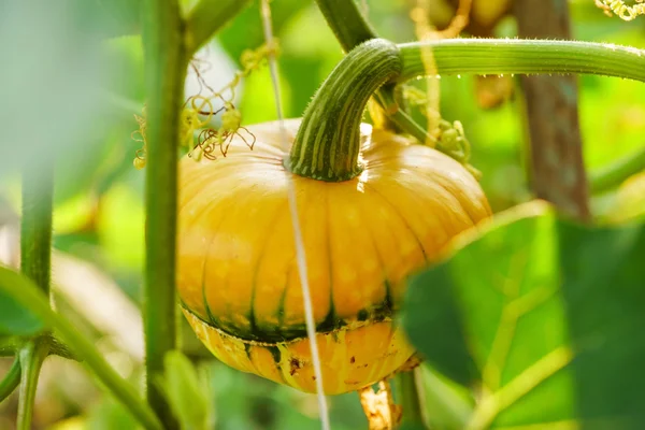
- the pumpkin @ x=334, y=247, width
- about 193 millimeters
- What's the camera depth reading for the green pumpkin stem @ x=342, y=113?
- about 707 millimeters
- I'm wondering how far the pumpkin @ x=334, y=247 is from the green pumpkin stem @ x=342, y=113.
- about 81 millimeters
